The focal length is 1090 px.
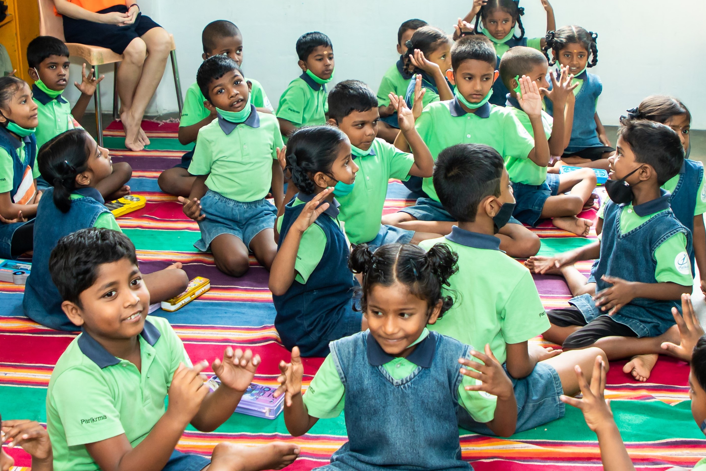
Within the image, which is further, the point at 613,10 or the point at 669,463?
the point at 613,10

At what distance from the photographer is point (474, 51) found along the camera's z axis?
3.90 m

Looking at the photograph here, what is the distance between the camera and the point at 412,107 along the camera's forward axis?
184 inches

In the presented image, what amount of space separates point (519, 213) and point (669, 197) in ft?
3.56

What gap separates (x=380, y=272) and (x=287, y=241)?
84 centimetres

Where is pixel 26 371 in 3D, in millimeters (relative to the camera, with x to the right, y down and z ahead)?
(-994, 412, 3442)

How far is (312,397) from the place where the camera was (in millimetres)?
2375

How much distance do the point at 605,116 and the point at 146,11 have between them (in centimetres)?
266

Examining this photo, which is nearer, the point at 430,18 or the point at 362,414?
the point at 362,414

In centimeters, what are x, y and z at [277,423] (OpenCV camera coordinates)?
(-21, 52, 313)

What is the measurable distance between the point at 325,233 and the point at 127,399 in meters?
0.98

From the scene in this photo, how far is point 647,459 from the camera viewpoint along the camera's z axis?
2875 millimetres

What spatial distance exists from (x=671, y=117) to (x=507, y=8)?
1.69m

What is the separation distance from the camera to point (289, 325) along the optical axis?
334 centimetres

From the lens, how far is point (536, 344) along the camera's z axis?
3.28 metres

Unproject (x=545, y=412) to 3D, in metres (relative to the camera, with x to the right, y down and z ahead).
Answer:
(0.53, 0.48, 3.00)

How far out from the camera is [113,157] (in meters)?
5.47

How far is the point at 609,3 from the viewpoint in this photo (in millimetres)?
5814

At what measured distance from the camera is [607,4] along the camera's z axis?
5.81 metres

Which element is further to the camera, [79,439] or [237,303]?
[237,303]

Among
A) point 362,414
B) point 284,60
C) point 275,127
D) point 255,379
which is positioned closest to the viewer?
point 362,414

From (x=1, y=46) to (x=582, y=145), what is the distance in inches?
118

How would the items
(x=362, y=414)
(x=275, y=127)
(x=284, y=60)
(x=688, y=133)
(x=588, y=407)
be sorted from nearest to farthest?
(x=588, y=407) < (x=362, y=414) < (x=275, y=127) < (x=688, y=133) < (x=284, y=60)
